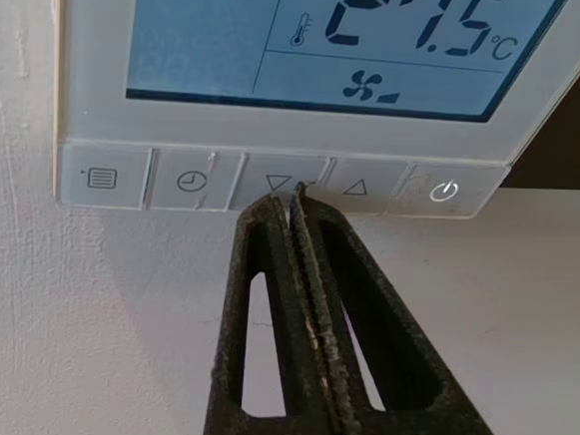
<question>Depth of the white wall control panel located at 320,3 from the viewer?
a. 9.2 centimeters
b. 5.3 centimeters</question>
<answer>a.</answer>
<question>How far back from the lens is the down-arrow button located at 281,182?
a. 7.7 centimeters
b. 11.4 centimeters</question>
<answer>b.</answer>
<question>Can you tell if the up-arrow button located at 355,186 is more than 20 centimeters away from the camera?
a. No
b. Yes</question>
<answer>a.</answer>
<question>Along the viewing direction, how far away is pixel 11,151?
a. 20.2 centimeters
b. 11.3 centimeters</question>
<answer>b.</answer>
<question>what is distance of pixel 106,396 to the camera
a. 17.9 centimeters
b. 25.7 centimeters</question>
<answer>a.</answer>
